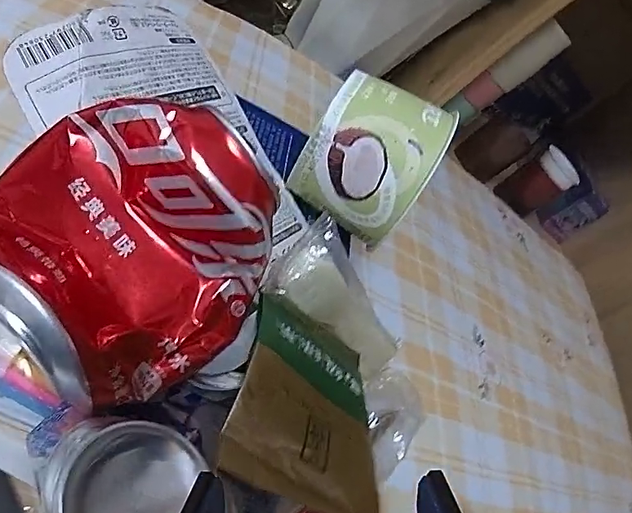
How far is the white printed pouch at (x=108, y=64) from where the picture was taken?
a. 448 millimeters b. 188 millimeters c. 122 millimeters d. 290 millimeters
b.

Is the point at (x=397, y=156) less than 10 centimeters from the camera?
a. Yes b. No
b.

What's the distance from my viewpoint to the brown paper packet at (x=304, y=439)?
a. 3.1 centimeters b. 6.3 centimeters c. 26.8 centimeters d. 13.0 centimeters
d.

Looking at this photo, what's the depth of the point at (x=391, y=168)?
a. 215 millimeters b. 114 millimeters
a.

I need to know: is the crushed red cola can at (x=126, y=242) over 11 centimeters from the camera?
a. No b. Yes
b.

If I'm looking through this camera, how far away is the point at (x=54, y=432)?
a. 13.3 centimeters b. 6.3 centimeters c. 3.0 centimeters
a.

